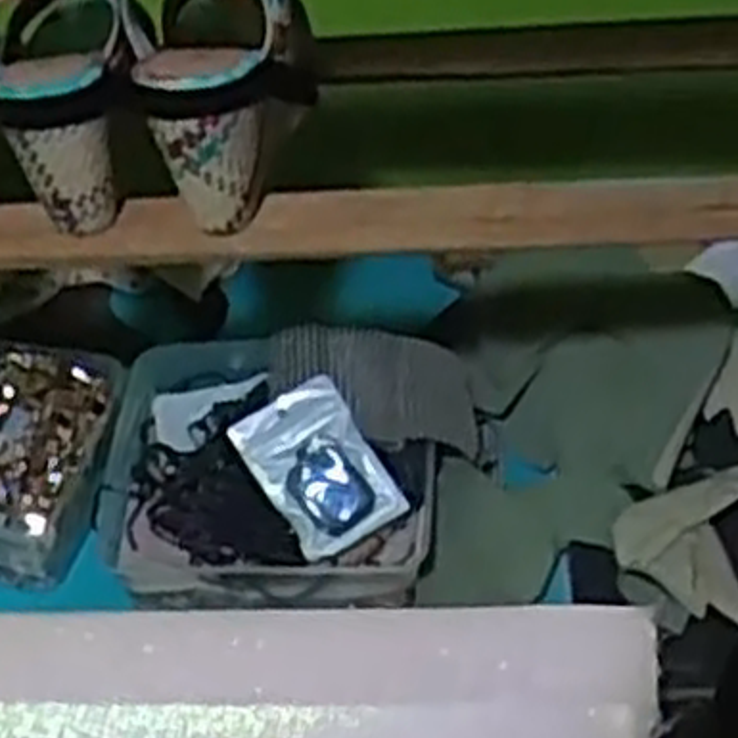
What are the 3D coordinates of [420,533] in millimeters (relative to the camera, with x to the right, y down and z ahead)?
(31, 98, 843)

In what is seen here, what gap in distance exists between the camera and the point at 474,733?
0.653 m

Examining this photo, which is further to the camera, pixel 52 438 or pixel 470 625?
pixel 52 438

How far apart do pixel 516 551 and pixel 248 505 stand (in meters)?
0.178

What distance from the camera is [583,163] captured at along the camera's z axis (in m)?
1.048

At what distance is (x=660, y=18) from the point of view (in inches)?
33.36

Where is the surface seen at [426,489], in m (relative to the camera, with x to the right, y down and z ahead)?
(0.035, 0.073, 0.859)

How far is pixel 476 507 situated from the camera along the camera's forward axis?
0.881m

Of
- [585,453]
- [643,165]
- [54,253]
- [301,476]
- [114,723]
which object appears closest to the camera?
[114,723]

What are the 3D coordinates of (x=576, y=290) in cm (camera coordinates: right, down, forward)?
(13.7, -5.1, 95.8)

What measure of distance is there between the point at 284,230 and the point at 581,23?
0.799ft

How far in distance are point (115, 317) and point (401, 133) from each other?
261 mm

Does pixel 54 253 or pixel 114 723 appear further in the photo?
pixel 54 253

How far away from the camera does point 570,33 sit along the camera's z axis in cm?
84.0

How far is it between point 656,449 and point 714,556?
118mm

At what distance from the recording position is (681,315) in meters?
0.962

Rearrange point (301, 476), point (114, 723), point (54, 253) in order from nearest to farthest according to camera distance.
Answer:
point (114, 723) → point (54, 253) → point (301, 476)

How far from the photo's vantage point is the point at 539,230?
72.7 centimetres

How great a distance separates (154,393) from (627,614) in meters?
0.391

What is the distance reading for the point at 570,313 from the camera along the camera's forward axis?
97.1cm

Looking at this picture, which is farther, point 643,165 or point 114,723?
point 643,165

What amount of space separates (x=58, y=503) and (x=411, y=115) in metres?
0.338

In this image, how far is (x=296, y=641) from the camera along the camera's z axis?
673 mm
